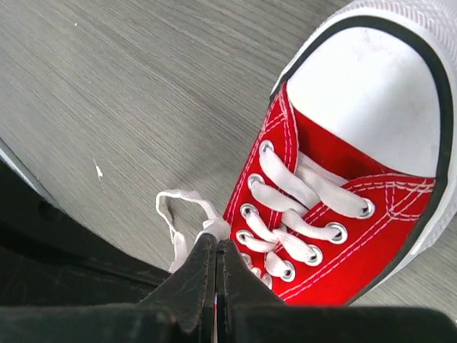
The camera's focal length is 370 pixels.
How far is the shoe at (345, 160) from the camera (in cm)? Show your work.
True size ≈ 9.0 cm
Opposite edges: (272, 91), (432, 243)
Apparent size = √((432 − 272)² + (243 − 91)²) = 221 px
Distance from the camera = focal length × true size ÷ apparent size = 370 × 9.0 ÷ 221 = 15.1 cm
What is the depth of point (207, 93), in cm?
23.4
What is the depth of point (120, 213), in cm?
35.4
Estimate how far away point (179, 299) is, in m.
0.08
